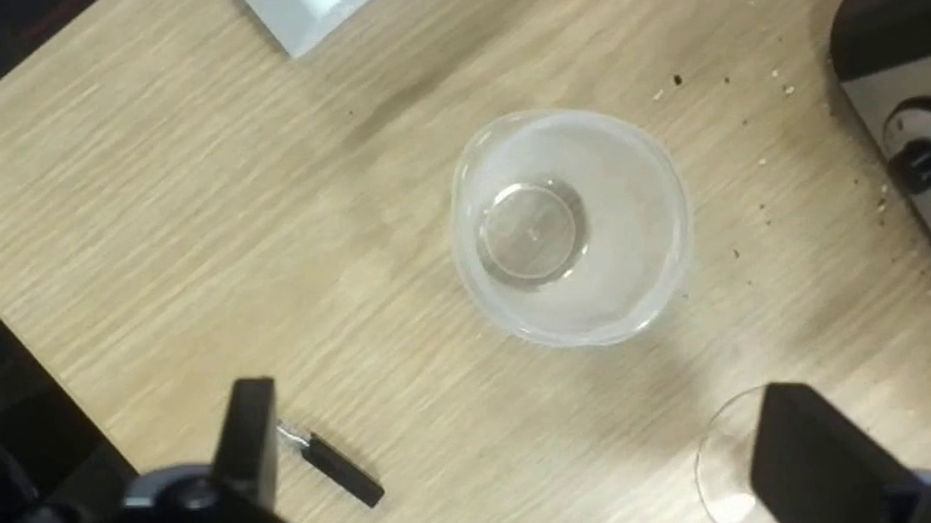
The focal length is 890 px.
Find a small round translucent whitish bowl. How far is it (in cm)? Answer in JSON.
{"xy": [569, 217], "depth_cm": 39.6}
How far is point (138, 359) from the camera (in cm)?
39.3
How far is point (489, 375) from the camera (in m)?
0.409
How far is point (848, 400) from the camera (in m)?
0.428
